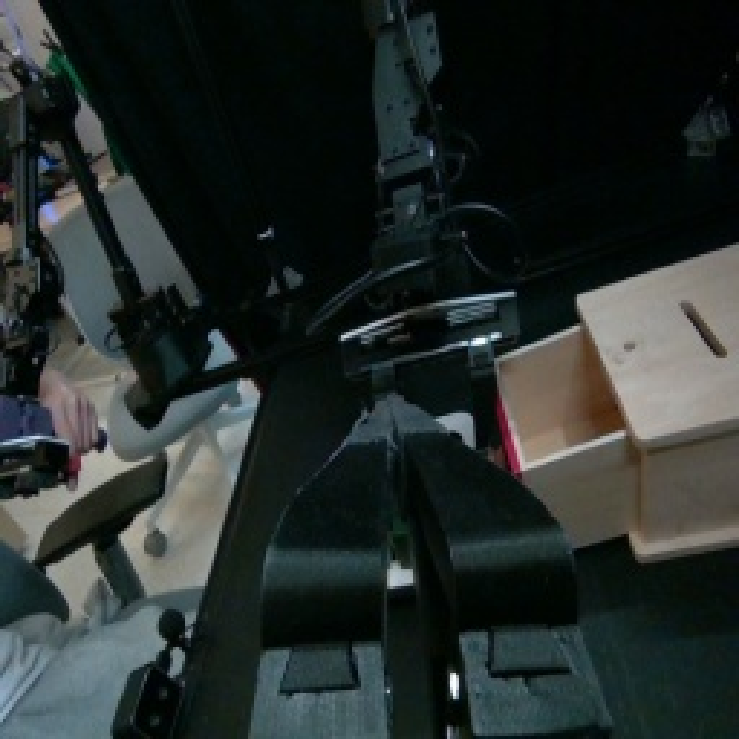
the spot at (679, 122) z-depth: 64.1 cm
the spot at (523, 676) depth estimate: 6.8 cm
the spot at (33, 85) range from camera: 59.2 cm
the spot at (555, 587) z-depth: 7.1 cm
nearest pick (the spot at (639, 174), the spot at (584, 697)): the spot at (584, 697)
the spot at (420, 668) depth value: 38.3 cm
